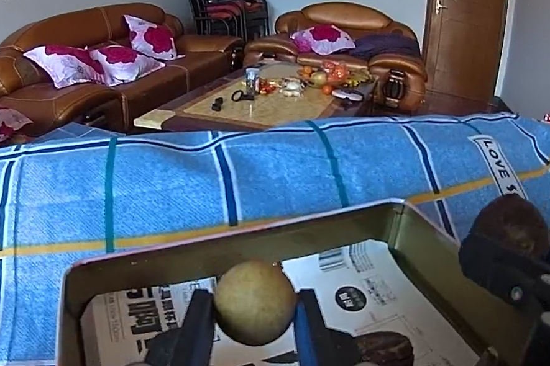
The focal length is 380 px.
viewer distance to the pale yellow-green fruit at column 255, row 294	11 cm
